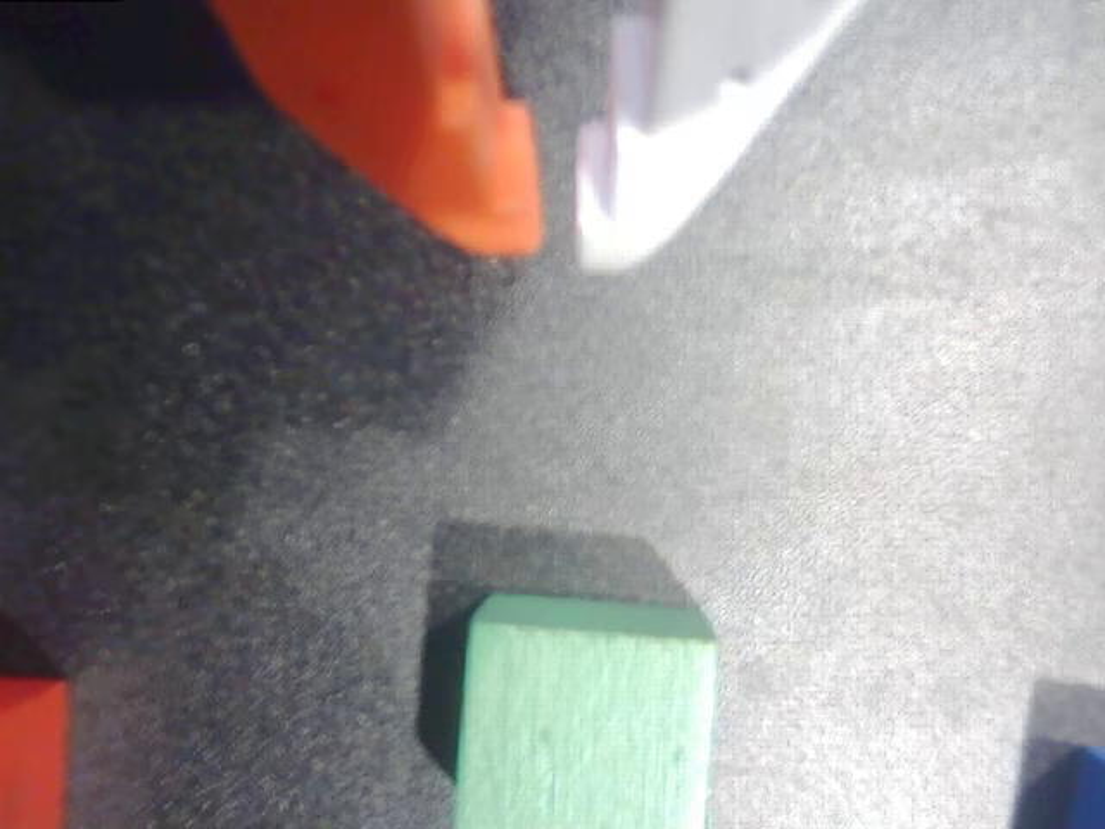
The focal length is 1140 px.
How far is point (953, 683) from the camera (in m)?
0.161
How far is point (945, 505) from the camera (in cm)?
16.3
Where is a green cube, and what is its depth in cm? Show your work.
Pixel: (589, 695)
Edge pixels: (463, 710), (710, 728)
Apparent size = √((710 − 463)² + (728 − 710)²) = 248 px
Physical size ≈ 3.0 cm
Depth = focal length × physical size / apparent size = 1140 × 3.0 / 248 = 13.8 cm
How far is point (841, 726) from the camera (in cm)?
15.9
